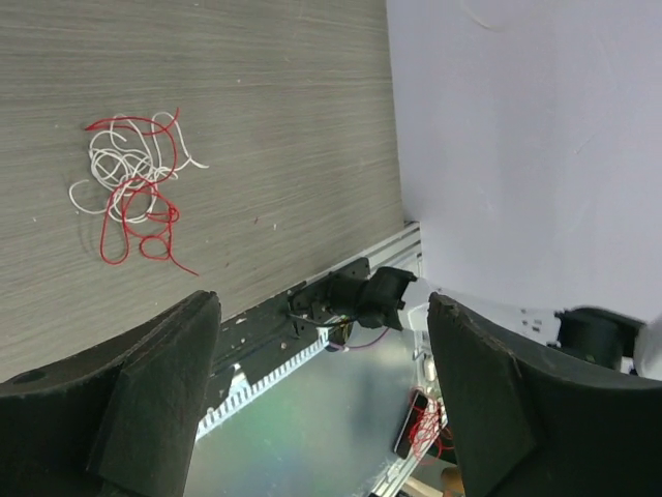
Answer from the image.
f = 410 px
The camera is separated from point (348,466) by 76.1 cm.
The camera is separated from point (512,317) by 49.6 cm.
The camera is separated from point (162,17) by 42.5 cm.
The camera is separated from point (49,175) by 35.8 cm.
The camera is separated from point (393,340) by 85.5 cm.
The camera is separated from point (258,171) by 54.2 cm.
